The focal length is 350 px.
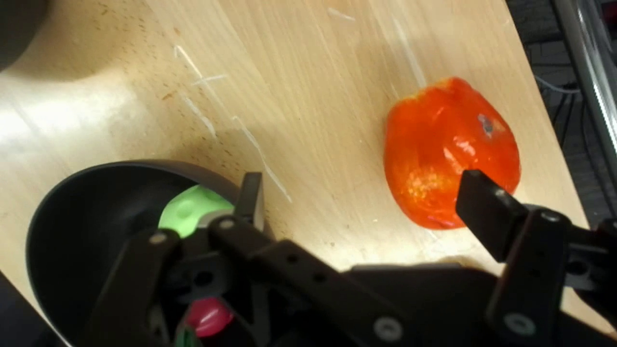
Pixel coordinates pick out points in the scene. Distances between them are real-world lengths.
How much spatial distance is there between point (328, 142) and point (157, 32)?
151 mm

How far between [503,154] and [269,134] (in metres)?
0.16

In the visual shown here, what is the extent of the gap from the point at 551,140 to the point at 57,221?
1.096ft

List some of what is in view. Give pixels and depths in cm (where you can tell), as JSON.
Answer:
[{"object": "radish", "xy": [210, 315]}, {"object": "green fruit", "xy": [187, 212], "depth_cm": 24.1}, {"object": "red fruit", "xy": [434, 159], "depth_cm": 20.0}]

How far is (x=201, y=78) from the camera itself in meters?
0.27

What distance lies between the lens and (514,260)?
86 mm

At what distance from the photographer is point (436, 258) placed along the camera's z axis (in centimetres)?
27.1

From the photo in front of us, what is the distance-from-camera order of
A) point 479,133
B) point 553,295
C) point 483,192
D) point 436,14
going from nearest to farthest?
point 553,295 → point 483,192 → point 479,133 → point 436,14

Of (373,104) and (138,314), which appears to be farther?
(373,104)

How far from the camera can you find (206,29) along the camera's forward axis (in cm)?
25.9

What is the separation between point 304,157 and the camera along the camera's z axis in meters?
0.27

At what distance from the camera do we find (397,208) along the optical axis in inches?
10.52

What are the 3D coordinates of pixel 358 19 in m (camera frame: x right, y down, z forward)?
(0.034, -0.108, 0.244)

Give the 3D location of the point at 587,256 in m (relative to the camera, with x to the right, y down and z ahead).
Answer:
(0.083, 0.024, 0.106)

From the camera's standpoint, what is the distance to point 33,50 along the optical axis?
27.5 cm

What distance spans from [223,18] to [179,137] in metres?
0.10

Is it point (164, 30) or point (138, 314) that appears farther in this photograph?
point (164, 30)

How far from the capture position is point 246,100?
10.48 inches
